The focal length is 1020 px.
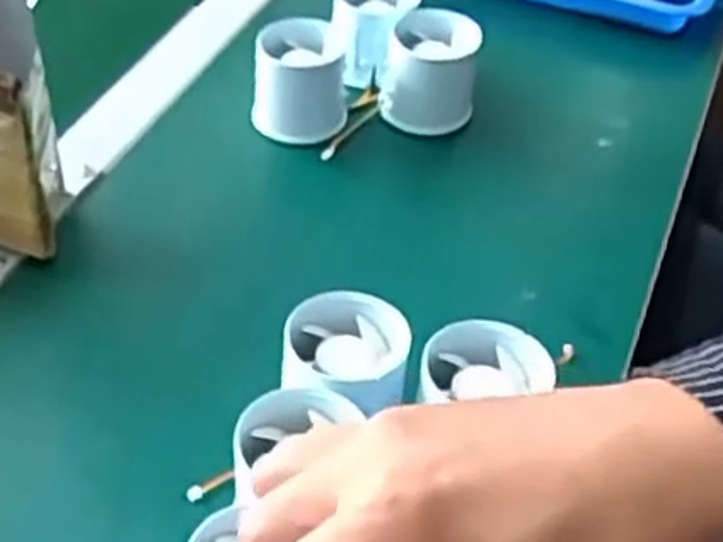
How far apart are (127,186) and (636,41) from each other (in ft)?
1.21

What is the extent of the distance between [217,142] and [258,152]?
2.6cm

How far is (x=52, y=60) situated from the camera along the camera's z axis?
4.636 feet

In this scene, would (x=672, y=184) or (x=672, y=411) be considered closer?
(x=672, y=411)

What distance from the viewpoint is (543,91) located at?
0.68m

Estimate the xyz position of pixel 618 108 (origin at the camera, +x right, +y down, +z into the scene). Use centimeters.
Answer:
(15.6, -9.9, 65.6)

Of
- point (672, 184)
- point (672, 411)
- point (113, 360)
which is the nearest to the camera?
point (672, 411)

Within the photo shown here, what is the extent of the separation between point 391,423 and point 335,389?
4.12 inches

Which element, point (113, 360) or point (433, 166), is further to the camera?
point (433, 166)

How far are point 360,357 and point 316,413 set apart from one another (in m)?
0.04

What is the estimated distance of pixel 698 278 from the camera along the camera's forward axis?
82.8cm

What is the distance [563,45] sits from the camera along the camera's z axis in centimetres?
72.9

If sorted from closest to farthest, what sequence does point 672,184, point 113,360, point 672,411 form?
point 672,411, point 113,360, point 672,184

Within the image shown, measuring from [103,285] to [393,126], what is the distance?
0.688 ft

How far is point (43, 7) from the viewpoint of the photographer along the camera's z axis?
4.434ft

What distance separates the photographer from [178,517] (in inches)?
16.12

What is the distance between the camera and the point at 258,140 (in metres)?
0.61

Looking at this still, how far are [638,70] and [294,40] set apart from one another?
235 millimetres

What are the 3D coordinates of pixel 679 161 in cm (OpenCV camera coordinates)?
(18.4, -6.3, 62.5)

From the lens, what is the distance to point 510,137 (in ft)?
2.09

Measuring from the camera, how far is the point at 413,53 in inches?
23.36

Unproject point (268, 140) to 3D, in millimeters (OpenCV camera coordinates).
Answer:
(-56, -77, 607)
